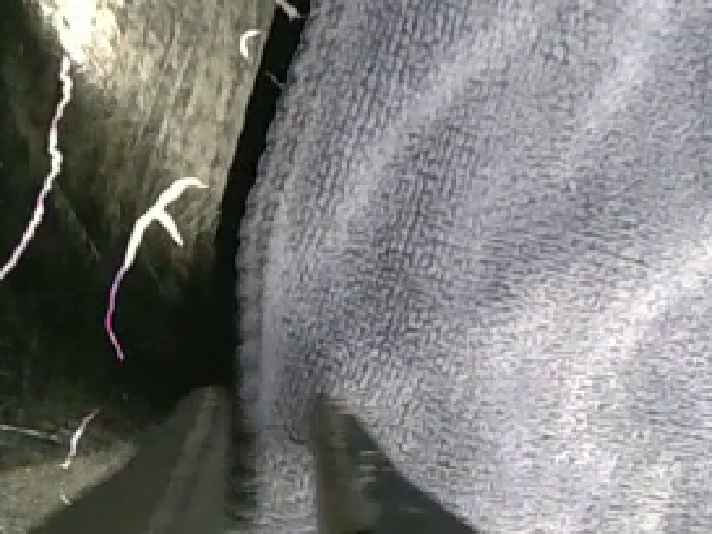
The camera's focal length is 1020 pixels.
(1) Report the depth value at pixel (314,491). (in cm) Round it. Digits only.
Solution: 16
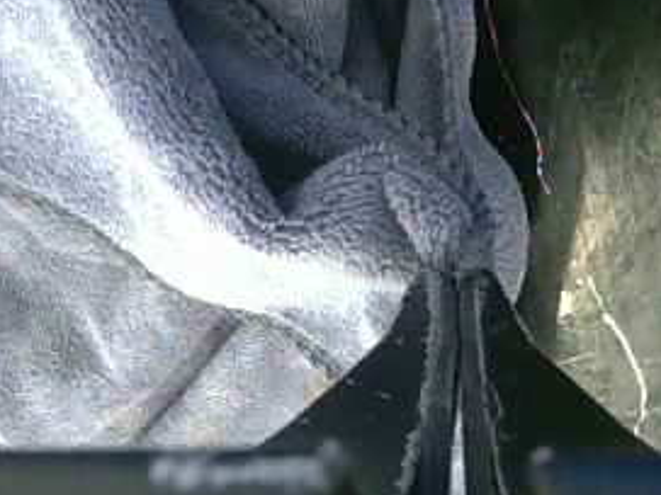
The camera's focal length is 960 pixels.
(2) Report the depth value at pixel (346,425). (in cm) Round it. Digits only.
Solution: 9
